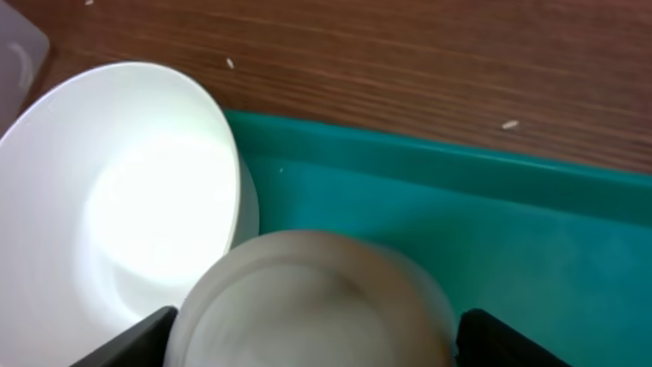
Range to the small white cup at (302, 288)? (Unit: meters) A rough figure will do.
0.08 m
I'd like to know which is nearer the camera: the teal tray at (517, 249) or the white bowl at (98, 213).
the teal tray
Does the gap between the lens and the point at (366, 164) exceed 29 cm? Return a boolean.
false
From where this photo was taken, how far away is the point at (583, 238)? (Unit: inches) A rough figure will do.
6 in
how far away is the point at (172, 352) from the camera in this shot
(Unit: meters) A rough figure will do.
0.08 m
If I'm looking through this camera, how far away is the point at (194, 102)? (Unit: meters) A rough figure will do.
0.15 m
